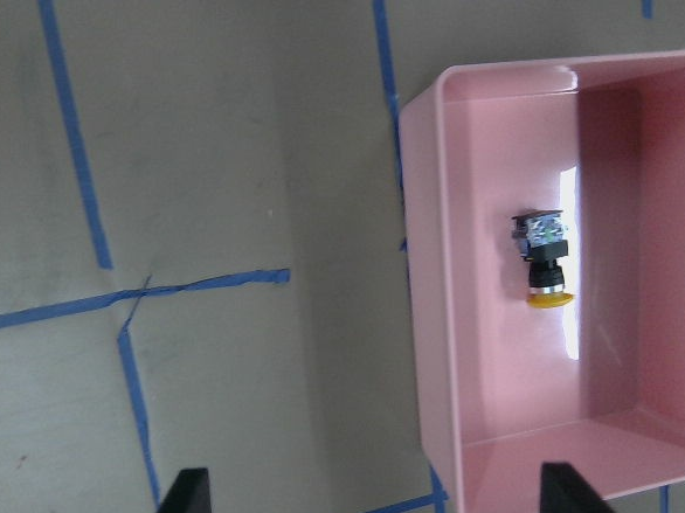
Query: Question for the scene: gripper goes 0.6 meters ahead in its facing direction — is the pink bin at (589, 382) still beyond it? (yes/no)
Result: no
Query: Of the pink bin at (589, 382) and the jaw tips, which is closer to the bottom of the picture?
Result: the jaw tips
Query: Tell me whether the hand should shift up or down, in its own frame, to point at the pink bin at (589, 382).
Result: down
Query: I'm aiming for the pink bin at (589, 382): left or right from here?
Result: right
